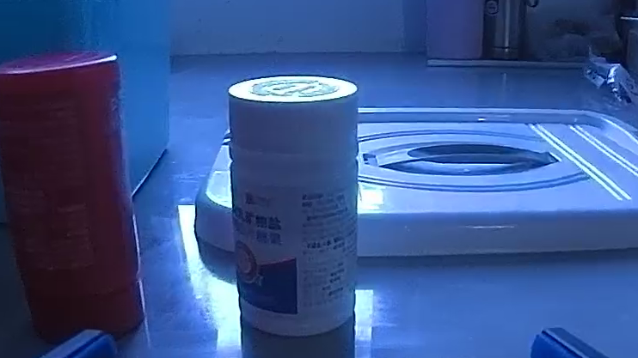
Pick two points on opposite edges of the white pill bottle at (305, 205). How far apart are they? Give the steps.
Physical size ≈ 4.4 cm
Opposite edges: (231, 206), (356, 205)
Size in pixels = √((356 − 231)² + (206 − 205)²) = 125 px
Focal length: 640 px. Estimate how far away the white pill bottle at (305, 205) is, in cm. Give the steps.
Depth = focal length × physical size ÷ size in pixels = 640 × 4.4 ÷ 125 = 22.5 cm
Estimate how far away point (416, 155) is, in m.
0.407
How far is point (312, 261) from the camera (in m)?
0.222
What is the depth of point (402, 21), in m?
0.957
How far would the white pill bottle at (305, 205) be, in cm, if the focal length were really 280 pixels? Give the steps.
Depth = focal length × physical size ÷ size in pixels = 280 × 4.4 ÷ 125 = 9.9 cm
